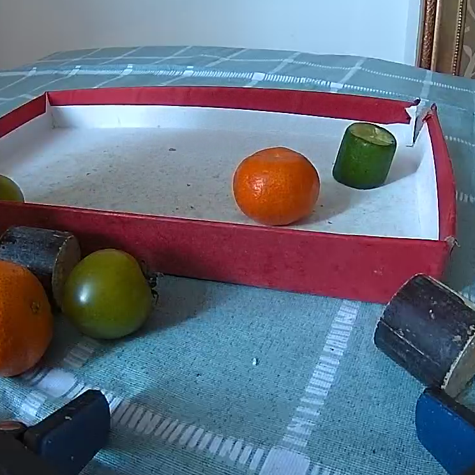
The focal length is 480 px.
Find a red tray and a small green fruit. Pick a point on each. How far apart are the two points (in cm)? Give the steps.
Red tray: pixel (142, 163), depth ≈ 30.8 cm
Small green fruit: pixel (106, 296), depth ≈ 16.9 cm
Difference in the image plane ≈ 8.8 cm
Depth difference = 30.8 - 16.9 = 13.9 cm
Distance = √(difference in the image plane² + depth difference²) = √(8.8² + 13.9²) = 16.5 cm
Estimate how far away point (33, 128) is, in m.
0.36
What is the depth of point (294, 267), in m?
0.20
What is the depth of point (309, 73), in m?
0.53
